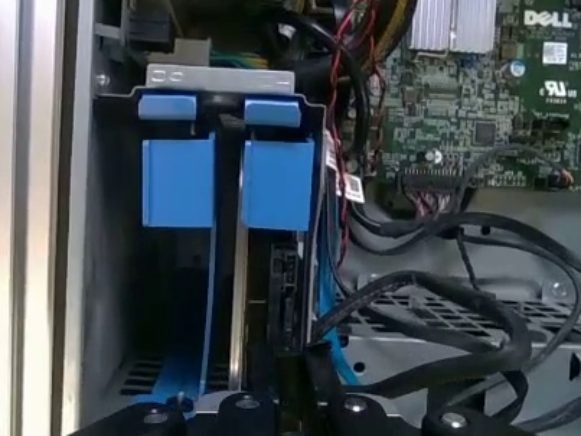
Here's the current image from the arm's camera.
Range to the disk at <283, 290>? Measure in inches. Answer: Along the camera's viewing axis, the disk at <283, 290> is 7.0in out.
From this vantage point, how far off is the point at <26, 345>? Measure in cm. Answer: The camera is separated from the point at <26, 345> by 31.8cm.
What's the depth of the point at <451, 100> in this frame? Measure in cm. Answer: Measured from the camera, the point at <451, 100> is 31.3cm away.
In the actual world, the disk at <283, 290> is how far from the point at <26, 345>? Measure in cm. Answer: A straight line from the disk at <283, 290> to the point at <26, 345> would be 21.0cm long.
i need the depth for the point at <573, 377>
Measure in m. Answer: The z-distance from the camera to the point at <573, 377> is 0.246m.
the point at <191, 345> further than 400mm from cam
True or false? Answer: False.
